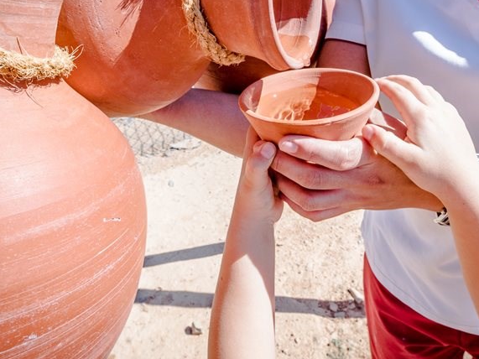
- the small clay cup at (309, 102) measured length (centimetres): 12.2
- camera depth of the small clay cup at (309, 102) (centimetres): 43.1
